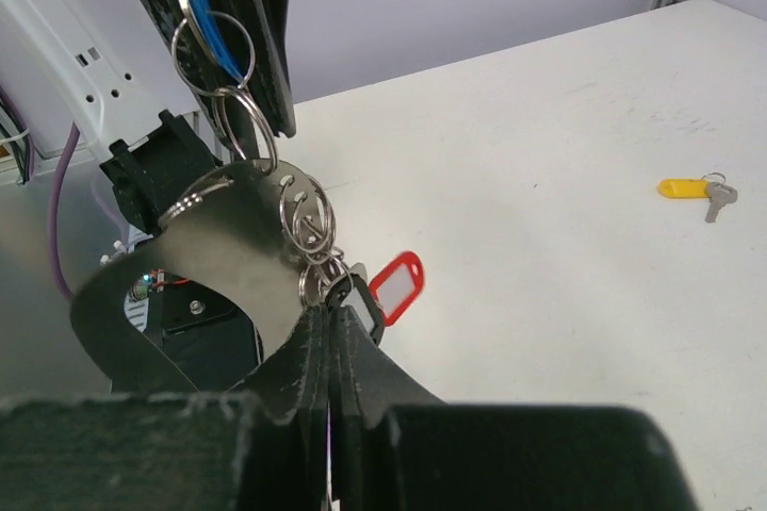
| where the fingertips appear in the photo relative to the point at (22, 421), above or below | above |
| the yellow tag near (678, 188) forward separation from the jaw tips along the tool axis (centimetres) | 25 |
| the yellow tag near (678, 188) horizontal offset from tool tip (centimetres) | 33 to the right |
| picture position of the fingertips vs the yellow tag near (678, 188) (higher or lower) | lower |
